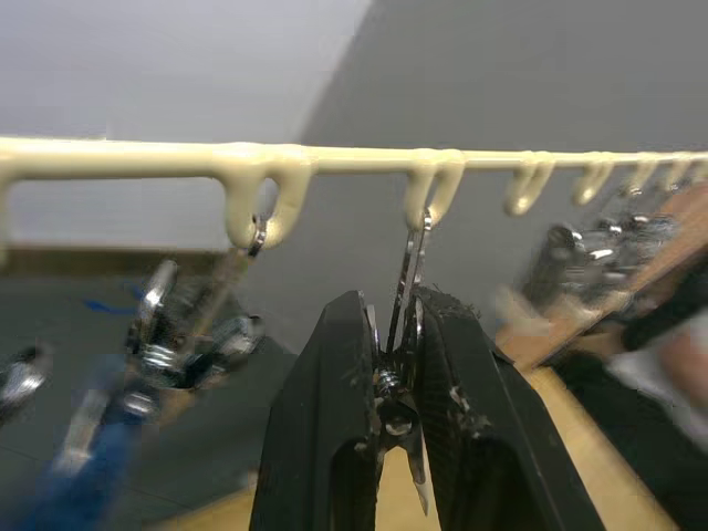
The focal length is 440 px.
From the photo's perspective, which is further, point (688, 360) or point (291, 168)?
point (688, 360)

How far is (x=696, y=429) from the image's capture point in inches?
32.81

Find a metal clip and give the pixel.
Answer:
(408,278)

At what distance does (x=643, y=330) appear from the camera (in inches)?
35.08

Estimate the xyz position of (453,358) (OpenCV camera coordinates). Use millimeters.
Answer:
(16, 15, 69)

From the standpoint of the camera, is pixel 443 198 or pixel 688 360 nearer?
pixel 443 198

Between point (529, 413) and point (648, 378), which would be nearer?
point (529, 413)

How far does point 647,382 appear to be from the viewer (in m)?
0.889

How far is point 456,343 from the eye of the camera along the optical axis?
72 mm

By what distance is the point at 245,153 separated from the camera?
3.04 inches

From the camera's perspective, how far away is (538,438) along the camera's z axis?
0.061m

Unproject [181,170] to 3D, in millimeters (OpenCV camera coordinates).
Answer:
(-28, -15, 72)

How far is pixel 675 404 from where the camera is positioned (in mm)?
864

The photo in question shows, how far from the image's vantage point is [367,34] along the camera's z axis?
848 millimetres

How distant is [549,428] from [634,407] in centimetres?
104.1

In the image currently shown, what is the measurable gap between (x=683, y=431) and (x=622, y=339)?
0.684 feet

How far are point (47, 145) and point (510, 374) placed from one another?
7.9 cm
